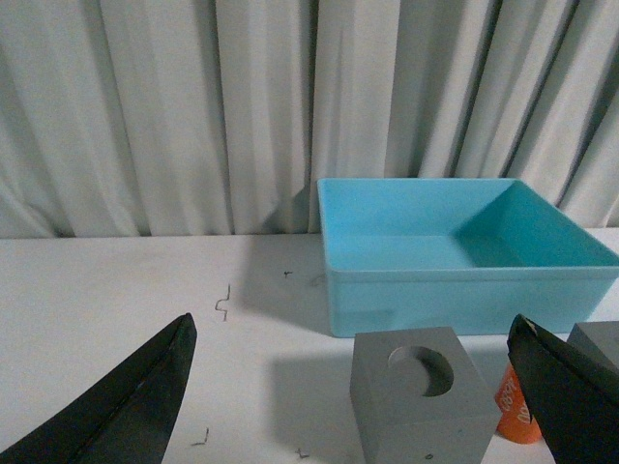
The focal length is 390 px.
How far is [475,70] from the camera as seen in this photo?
0.526 meters

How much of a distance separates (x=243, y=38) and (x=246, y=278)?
30.7 centimetres

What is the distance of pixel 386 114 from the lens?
53.2 cm

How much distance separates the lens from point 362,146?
553 mm

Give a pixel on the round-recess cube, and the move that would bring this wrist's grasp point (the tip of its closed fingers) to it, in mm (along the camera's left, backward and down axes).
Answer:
(421, 402), offset (-73, -178, 99)

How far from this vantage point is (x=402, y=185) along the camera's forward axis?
58.8cm

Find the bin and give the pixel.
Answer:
(464, 289)

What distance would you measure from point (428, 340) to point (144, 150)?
1.461 feet

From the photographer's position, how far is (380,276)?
0.385 metres

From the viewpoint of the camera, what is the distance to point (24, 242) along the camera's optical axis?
2.017 feet

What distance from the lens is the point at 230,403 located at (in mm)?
371

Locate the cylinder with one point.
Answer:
[518,422]

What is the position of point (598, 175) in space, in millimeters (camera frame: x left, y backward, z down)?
(-462, -611, -100)

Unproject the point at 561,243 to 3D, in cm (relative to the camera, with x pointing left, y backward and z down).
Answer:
(-32.7, -49.7, 0.7)

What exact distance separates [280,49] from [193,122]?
15.0 cm

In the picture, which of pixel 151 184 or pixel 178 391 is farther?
pixel 151 184

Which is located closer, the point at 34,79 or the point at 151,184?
the point at 34,79

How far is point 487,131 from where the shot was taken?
56.0 cm

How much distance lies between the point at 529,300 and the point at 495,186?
24.2cm
